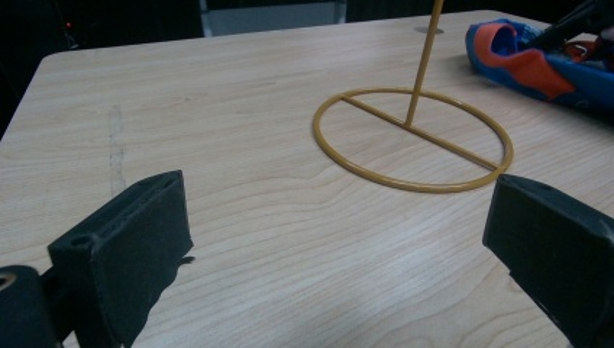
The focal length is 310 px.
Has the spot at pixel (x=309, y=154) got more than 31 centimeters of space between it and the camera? No
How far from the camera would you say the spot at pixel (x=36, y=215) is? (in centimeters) Depth: 17.8 centimeters.
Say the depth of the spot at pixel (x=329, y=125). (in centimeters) Maybe 26.6 centimeters.
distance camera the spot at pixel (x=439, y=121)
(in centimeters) 27.6 centimeters or so.
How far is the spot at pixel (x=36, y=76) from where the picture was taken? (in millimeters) Depth: 337 millimeters.
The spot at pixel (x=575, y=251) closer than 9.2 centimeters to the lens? Yes
